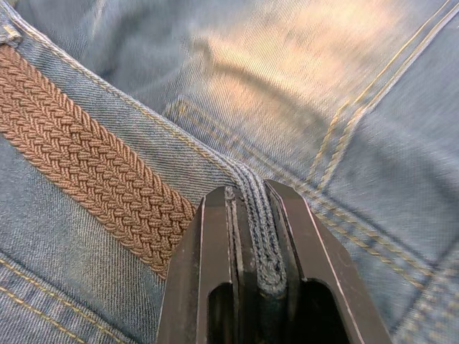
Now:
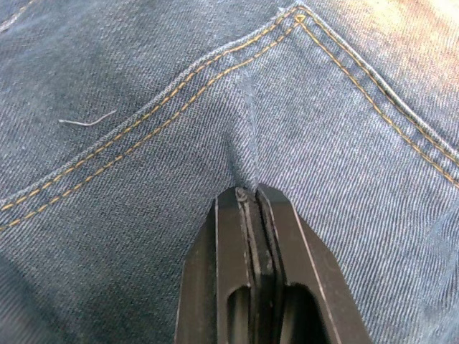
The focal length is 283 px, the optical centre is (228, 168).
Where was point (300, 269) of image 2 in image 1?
on the gripper
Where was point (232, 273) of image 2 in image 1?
on the gripper
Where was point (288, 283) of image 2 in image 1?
on the gripper
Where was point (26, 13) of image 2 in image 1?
out of view
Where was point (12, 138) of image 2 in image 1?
out of view
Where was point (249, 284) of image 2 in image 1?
on the gripper
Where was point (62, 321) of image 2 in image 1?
out of view
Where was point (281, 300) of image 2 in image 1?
on the gripper
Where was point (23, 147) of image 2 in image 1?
out of view
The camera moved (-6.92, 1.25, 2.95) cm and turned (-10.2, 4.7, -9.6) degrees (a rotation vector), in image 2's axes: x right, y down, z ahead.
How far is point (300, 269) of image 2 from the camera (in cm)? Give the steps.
Match in image 1: it moves with the camera, so can't triangulate
Estimated depth ≈ 6.0 cm
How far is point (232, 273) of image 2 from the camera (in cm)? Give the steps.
Match in image 1: it moves with the camera, so can't triangulate
Estimated depth ≈ 5.8 cm
